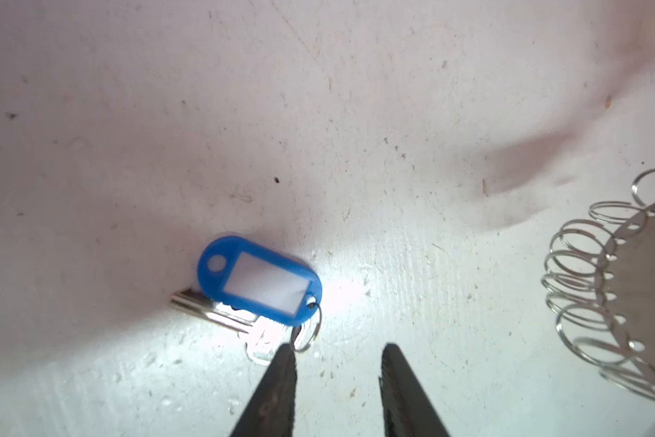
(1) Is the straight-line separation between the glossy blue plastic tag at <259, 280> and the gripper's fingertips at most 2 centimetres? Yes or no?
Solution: no
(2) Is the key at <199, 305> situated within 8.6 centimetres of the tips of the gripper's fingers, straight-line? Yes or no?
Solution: yes
